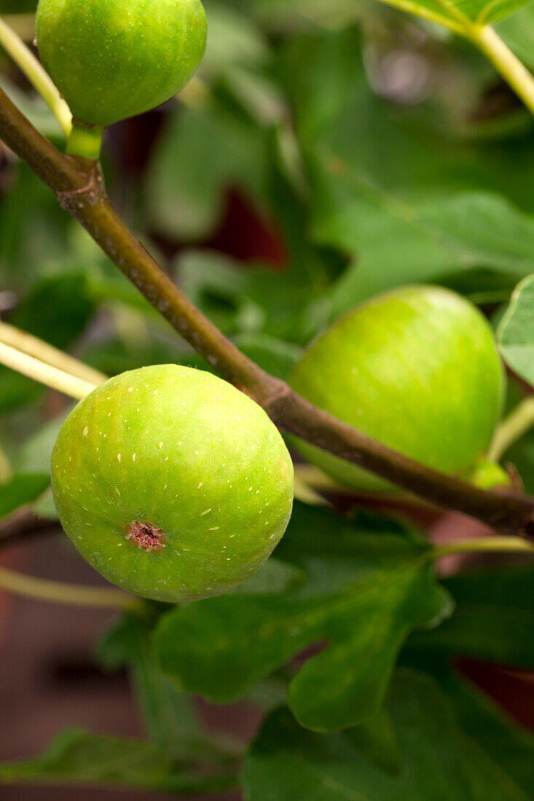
Operator: Can I get the width of the fig fruit @ <173, 482>? Roughly is fine.
Robot: Approximately 4 cm
